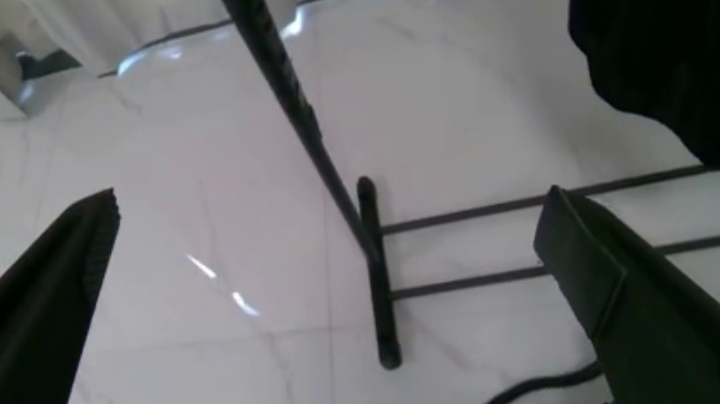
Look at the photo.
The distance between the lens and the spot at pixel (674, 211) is 110.5 centimetres.
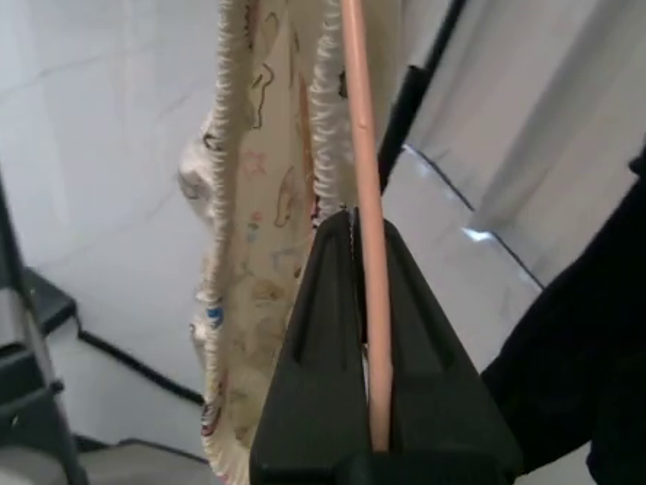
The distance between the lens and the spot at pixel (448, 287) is 150.4 centimetres.
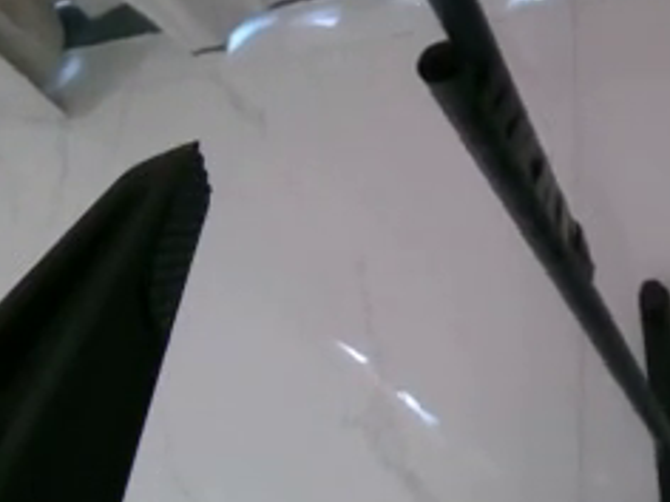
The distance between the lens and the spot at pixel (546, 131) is 127.0 centimetres.
